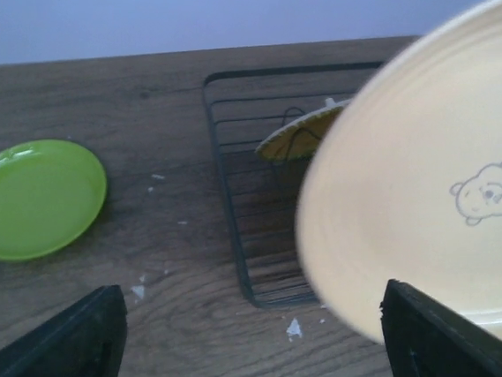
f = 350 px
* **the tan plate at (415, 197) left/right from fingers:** 7.9 cm right
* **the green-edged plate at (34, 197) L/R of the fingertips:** Left
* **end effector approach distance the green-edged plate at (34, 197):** 27.3 cm
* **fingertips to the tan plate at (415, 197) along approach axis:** 7.7 cm
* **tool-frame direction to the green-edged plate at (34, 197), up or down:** Down
